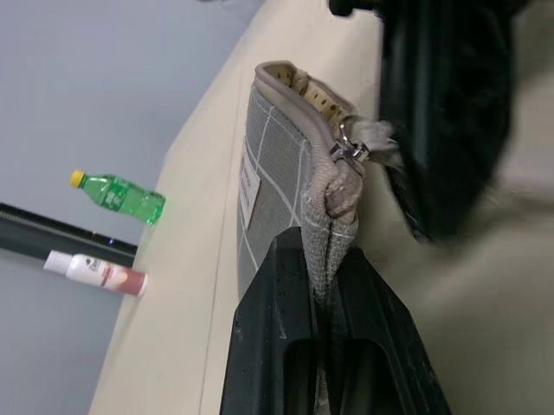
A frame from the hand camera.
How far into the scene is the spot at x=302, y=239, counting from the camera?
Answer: Close to 79 mm.
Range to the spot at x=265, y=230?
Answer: The spot at x=265, y=230 sits about 145 mm away.
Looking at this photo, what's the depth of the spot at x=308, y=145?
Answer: It's about 96 mm away.
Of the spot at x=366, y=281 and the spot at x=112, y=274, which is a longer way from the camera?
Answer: I'd go with the spot at x=112, y=274.
